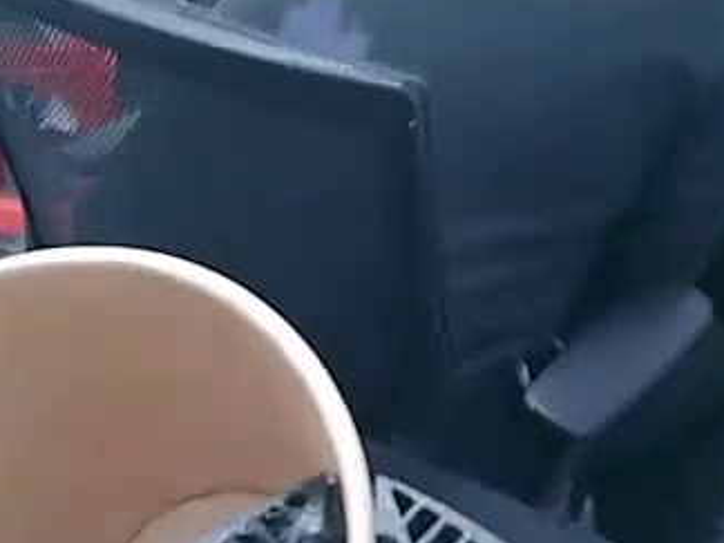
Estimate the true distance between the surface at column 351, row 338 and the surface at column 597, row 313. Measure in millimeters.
299 mm
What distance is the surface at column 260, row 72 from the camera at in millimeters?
501 mm
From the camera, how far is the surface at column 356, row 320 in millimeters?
653 mm
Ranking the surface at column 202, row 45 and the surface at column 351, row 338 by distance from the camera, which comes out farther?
the surface at column 351, row 338
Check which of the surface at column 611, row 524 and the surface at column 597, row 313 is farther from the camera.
the surface at column 611, row 524
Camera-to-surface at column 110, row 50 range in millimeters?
537 mm
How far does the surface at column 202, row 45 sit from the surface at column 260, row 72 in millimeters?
31 mm
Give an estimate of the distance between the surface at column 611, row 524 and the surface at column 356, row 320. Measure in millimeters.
594 mm
